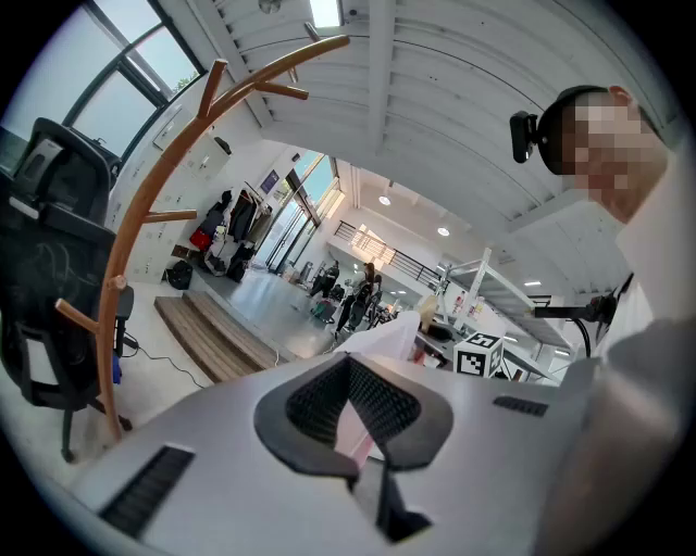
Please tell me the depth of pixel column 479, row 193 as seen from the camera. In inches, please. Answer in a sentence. Pixel column 479, row 193 lies at roughly 60.0 in from the camera.
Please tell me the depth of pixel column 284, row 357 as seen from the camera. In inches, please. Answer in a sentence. Pixel column 284, row 357 lies at roughly 63.5 in from the camera.
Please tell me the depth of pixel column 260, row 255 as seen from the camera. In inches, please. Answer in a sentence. Pixel column 260, row 255 lies at roughly 169.9 in from the camera.
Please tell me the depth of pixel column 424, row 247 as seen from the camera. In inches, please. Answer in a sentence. Pixel column 424, row 247 lies at roughly 243.2 in from the camera.
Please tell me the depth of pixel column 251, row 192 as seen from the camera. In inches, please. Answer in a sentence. Pixel column 251, row 192 lies at roughly 93.8 in from the camera.
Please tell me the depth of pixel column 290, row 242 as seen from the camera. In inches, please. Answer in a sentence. Pixel column 290, row 242 lies at roughly 213.1 in from the camera.
